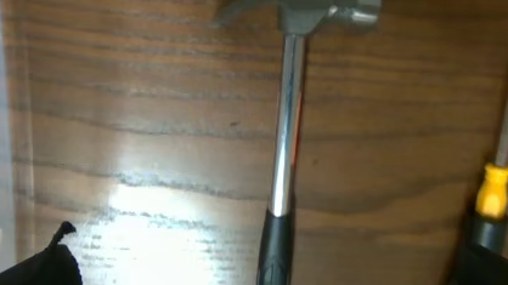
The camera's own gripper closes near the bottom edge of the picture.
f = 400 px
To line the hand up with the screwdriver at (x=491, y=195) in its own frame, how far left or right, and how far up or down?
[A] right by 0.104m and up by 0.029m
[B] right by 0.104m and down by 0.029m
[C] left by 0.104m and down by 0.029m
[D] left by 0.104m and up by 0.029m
[B]
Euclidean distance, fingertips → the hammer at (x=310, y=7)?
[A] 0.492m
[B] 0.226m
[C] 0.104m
[C]
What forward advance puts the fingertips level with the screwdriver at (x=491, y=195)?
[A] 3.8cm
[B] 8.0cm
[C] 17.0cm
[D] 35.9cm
[B]
